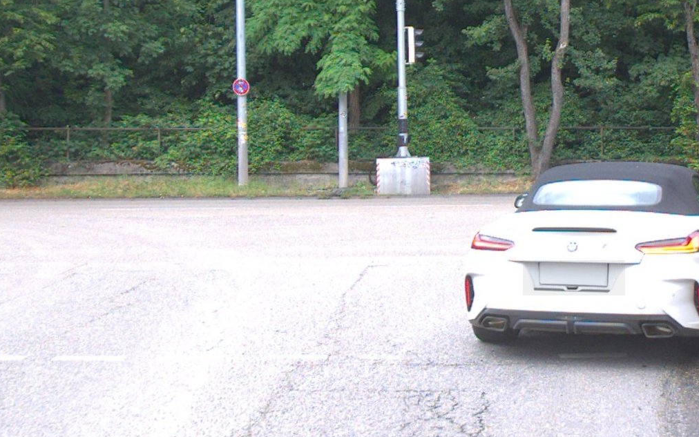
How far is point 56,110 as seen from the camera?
3346 centimetres

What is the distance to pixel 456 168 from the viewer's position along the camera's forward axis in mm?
31213

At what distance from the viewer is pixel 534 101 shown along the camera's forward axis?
3132 cm

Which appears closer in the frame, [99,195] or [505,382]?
[505,382]

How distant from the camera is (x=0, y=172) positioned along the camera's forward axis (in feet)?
103

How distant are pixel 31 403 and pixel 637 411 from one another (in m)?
3.56

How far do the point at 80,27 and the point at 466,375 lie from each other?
26.1 m

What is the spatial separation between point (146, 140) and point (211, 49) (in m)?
3.17

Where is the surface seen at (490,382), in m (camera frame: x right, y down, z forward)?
(0.92, 1.02, 7.30)

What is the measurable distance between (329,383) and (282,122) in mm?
24757

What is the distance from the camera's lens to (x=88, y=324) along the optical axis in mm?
9613

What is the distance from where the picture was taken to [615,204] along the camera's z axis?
766 centimetres

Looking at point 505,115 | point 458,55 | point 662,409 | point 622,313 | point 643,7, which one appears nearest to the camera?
point 662,409

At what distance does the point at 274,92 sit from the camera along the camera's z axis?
3323 cm

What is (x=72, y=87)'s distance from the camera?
114 ft

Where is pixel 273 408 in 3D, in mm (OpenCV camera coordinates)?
(-433, 1045, 6621)

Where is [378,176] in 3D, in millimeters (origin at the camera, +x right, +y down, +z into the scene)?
(814, -1129, 31417)

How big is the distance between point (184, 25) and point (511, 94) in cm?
1050

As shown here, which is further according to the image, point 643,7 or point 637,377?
point 643,7

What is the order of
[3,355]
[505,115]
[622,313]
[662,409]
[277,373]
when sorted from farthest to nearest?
[505,115] → [3,355] → [277,373] → [622,313] → [662,409]

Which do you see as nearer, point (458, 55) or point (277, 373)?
point (277, 373)

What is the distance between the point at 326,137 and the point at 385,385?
978 inches

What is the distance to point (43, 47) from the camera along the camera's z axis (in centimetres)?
2975
